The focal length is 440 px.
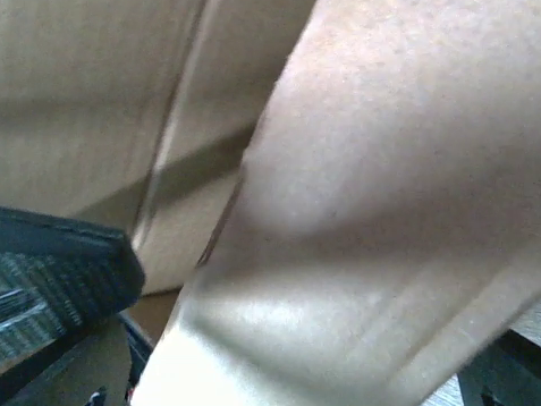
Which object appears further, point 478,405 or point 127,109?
point 127,109

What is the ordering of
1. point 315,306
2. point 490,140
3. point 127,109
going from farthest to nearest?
point 127,109 > point 315,306 > point 490,140

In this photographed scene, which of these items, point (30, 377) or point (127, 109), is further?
point (127, 109)

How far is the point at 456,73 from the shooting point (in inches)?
2.43

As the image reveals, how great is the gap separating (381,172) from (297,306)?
31 mm

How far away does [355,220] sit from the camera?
0.076 m

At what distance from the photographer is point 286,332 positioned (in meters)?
0.088

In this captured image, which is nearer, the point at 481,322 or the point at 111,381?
the point at 481,322

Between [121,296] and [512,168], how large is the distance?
0.066 m

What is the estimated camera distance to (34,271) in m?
0.071

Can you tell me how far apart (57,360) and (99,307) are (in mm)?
10

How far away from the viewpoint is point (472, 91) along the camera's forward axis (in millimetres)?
61

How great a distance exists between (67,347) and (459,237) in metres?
0.068

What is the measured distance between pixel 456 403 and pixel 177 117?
14.1 cm

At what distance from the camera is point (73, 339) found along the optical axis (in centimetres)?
8.1

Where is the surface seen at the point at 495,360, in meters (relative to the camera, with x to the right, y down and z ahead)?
(0.039, 0.027, 0.076)

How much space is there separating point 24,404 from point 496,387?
0.074 meters

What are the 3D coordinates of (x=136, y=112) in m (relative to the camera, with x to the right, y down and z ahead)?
(-0.033, -0.022, 0.109)

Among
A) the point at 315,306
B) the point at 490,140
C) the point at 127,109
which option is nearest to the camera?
the point at 490,140

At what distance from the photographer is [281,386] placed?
0.092 metres

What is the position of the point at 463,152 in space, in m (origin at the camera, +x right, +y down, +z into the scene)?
(0.028, -0.007, 0.063)

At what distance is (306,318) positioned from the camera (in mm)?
85

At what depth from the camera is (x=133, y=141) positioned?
0.114m
